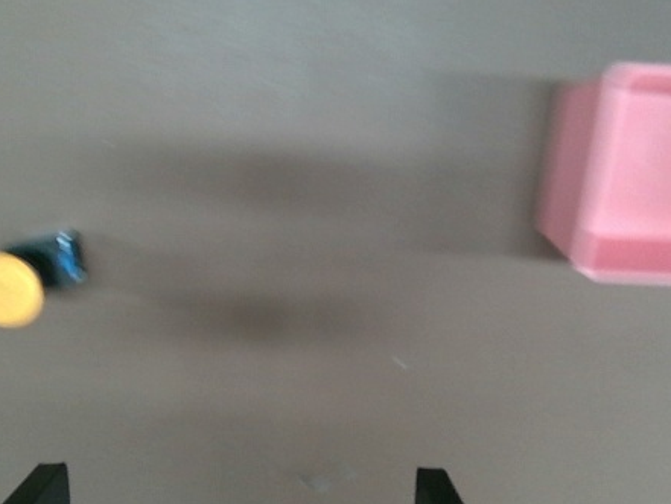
3D dist point (219, 69) to point (152, 8)	5.1 centimetres.
nearer the camera, point (219, 69) or point (183, 478)	Point (219, 69).
point (481, 206) distance from point (183, 478)	28.0 centimetres.
